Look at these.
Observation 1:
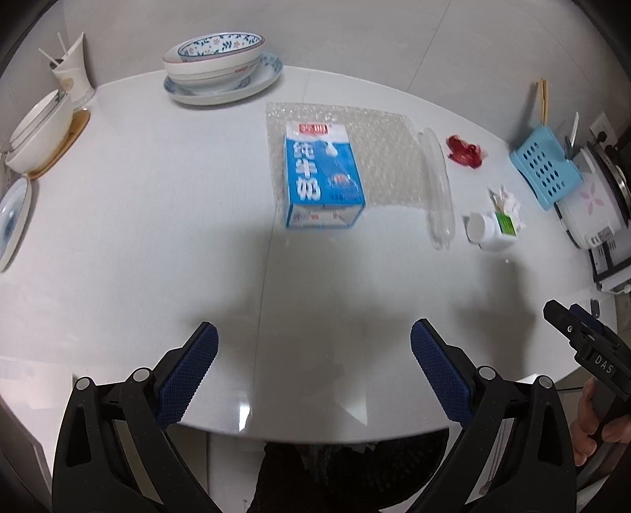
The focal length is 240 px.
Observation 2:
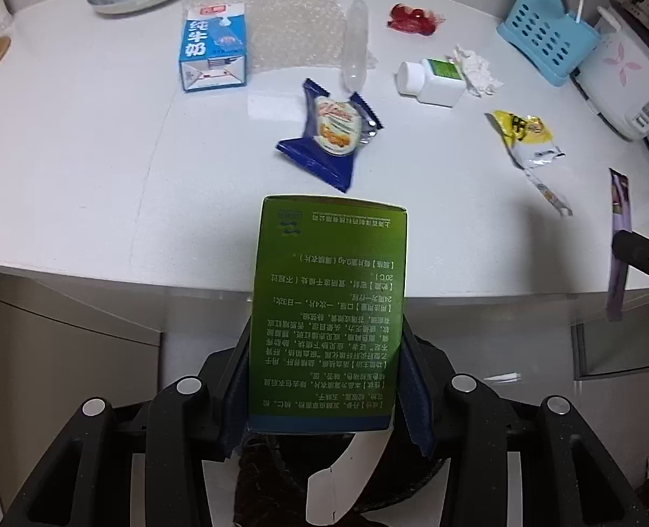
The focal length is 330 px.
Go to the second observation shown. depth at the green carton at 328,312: 10 cm
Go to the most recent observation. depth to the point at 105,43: 29 cm
